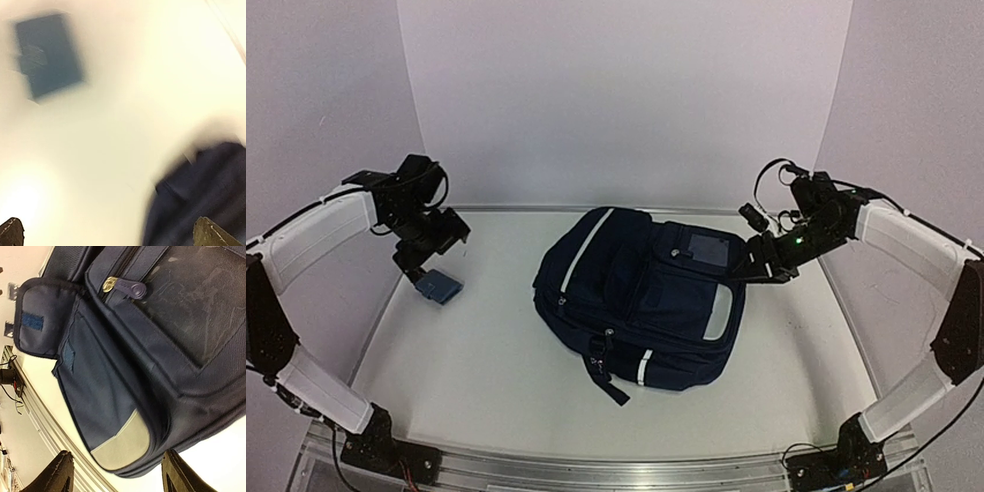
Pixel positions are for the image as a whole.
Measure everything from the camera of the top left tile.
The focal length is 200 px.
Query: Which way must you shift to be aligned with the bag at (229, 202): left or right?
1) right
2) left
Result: 1
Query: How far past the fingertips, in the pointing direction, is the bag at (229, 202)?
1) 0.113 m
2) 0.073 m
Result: 1
